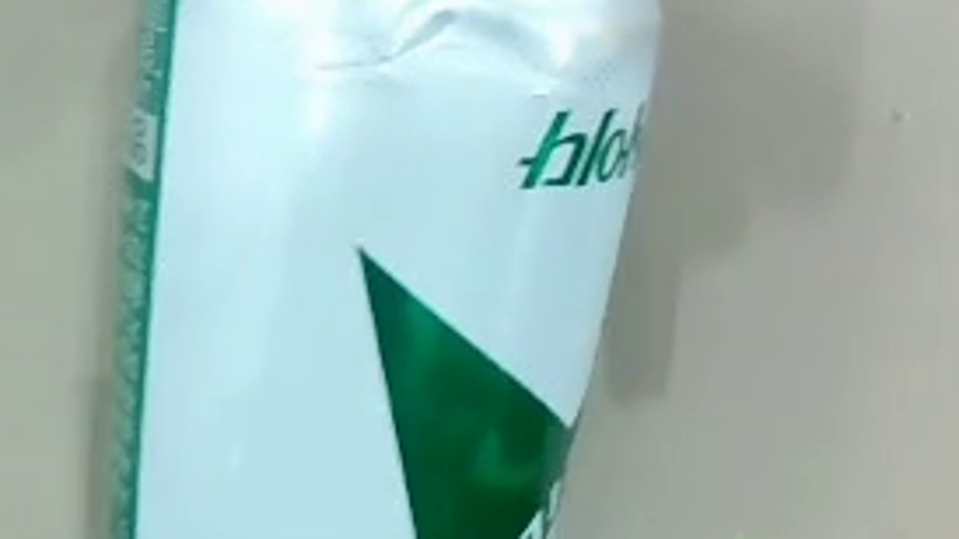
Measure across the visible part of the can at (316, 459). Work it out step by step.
Real size ≈ 4.7 cm
Opposite edges: (112, 442), (562, 480)
Apparent size = √((562 - 112)² + (480 - 442)²) = 452 px
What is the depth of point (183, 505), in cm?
12.3
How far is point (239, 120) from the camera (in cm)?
11.0
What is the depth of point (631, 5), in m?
0.112
